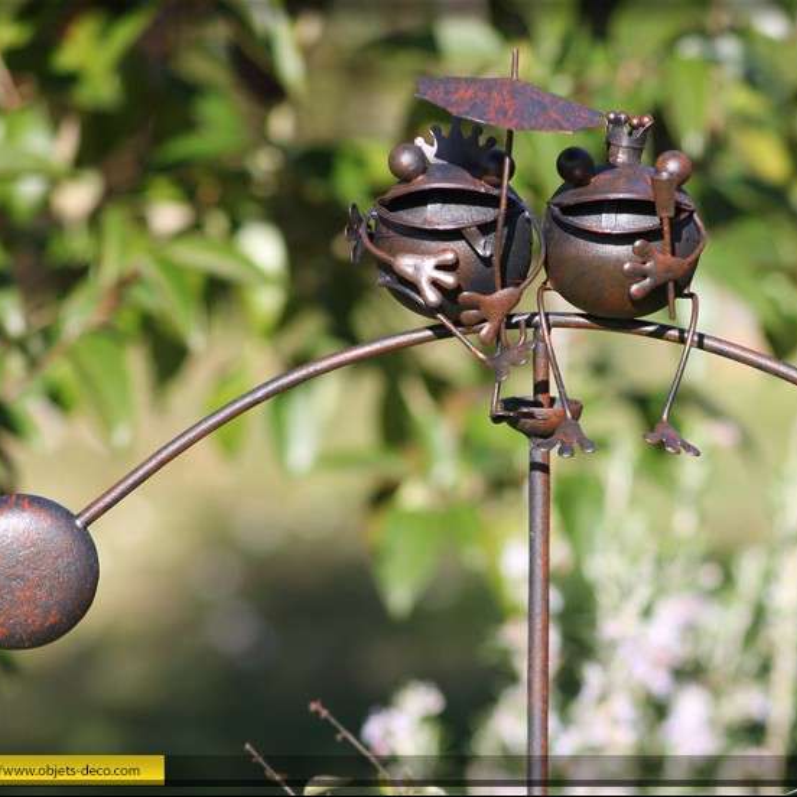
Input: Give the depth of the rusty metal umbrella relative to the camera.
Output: 33.3 inches
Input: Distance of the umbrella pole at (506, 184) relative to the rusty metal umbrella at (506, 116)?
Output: 1.5 inches
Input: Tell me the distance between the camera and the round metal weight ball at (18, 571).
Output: 34.2 inches
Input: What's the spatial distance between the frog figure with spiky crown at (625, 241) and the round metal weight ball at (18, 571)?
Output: 11.2 inches
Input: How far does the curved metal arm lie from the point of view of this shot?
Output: 36.1 inches
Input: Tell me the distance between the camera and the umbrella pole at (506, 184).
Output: 34.5 inches
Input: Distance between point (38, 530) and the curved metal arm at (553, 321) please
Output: 9.3 inches
